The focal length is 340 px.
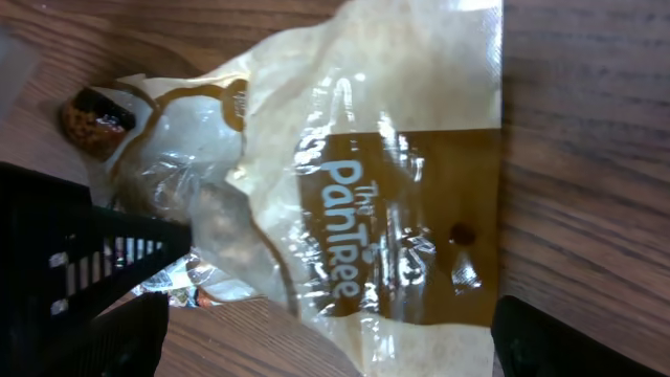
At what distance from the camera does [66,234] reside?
13.8cm

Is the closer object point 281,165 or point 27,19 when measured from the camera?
point 281,165

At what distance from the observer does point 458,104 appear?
0.421 ft

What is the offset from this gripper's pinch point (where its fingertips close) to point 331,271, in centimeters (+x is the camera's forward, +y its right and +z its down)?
(6.2, 0.0, 0.4)

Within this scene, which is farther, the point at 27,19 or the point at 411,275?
the point at 27,19

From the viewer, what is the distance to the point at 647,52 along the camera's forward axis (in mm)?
104

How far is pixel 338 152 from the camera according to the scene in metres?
0.14

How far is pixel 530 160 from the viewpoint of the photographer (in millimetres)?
124

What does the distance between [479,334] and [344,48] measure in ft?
0.43

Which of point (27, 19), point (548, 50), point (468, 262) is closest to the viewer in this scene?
point (548, 50)

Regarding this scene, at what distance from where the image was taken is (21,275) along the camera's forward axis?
4.99 inches

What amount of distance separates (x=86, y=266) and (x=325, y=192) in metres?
0.11

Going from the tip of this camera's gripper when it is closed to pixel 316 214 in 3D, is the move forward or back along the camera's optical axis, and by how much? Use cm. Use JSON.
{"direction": "forward", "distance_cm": 5.7}

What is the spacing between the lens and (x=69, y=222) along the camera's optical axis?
0.449 feet

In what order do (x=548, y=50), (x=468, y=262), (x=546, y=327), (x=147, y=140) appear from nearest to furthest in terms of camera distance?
1. (x=546, y=327)
2. (x=548, y=50)
3. (x=468, y=262)
4. (x=147, y=140)

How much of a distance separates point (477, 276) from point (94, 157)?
0.21 metres

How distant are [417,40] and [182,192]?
0.14 meters

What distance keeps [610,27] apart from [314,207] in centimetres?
12.2

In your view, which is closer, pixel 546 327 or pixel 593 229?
pixel 546 327

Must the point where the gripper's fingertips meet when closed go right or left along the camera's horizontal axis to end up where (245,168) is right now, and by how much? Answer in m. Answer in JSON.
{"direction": "left", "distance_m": 0.042}

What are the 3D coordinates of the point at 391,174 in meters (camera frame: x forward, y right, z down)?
(0.139, 0.024, -0.005)

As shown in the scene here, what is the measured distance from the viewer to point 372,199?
5.67 inches

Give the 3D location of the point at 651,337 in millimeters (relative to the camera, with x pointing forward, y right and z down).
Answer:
(119, 113, 53)

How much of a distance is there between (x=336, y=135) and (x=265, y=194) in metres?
0.04

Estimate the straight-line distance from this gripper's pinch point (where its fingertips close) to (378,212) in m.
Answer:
0.06

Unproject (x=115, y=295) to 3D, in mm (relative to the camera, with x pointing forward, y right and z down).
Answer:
(162, -104, 53)

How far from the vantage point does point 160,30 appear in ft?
0.62
